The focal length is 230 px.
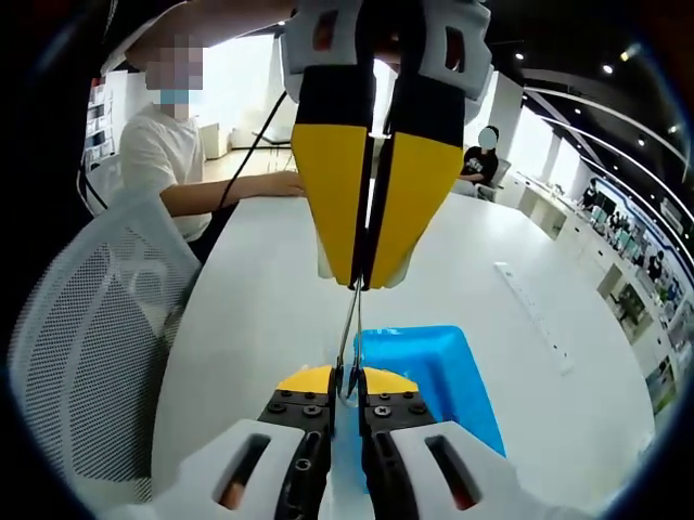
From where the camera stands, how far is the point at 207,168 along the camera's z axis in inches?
107.59

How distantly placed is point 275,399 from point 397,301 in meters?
0.267

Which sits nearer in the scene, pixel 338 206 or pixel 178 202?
pixel 338 206

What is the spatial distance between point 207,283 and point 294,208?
0.272m

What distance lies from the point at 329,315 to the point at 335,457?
0.564ft

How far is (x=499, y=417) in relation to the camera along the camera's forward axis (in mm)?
186

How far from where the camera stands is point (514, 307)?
1.126 feet

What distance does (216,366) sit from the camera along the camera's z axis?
20.0cm

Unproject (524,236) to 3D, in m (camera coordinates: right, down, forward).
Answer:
(0.622, -0.101, 0.638)

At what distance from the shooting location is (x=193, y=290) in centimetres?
27.3

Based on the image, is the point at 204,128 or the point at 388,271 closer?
the point at 388,271

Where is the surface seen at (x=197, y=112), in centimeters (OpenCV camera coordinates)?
(-278.4, -281.6, 280.7)

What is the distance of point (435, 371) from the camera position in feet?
0.770

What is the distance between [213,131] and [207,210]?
3559mm

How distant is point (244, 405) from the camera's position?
0.578 feet

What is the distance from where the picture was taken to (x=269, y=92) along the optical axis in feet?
9.724

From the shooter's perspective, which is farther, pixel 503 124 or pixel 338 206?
pixel 503 124

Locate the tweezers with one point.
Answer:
(349, 326)
